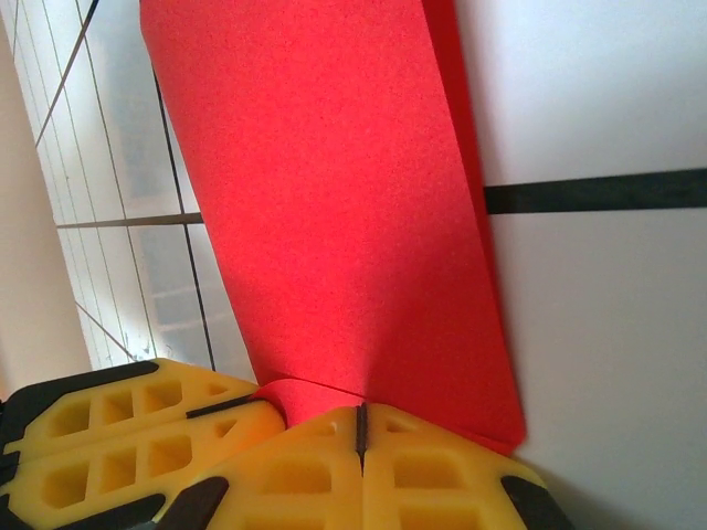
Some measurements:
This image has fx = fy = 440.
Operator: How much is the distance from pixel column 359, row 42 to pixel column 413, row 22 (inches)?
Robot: ~0.5 in
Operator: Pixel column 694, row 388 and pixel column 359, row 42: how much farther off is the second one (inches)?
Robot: ~0.9 in
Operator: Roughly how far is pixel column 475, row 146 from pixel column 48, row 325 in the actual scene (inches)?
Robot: ~26.9 in
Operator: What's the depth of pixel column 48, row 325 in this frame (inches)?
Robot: ~23.0 in
